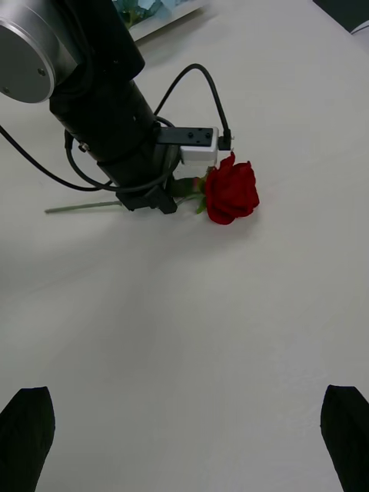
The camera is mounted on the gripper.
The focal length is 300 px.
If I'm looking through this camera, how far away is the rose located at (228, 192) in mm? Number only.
371
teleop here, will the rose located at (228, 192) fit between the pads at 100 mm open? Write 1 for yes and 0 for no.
1
